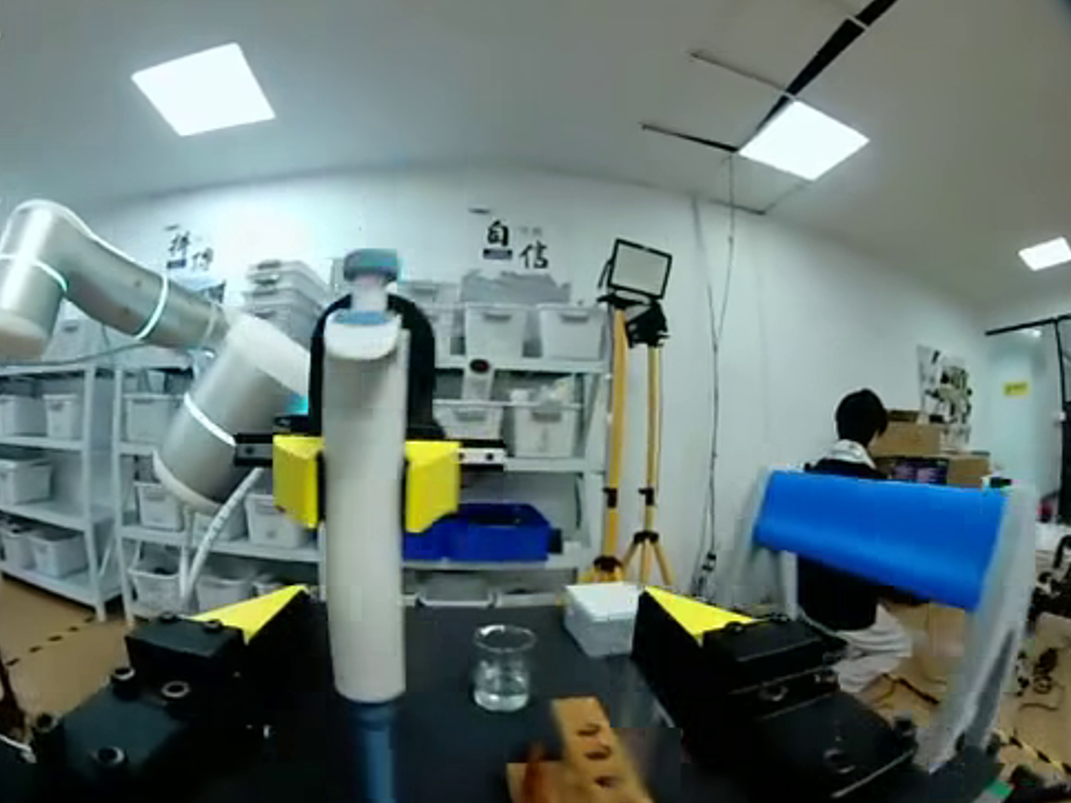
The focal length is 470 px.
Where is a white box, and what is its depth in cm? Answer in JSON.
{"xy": [495, 327], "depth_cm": 195.0}
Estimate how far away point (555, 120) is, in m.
1.979
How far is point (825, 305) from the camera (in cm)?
258.9
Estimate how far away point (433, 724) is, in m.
0.406
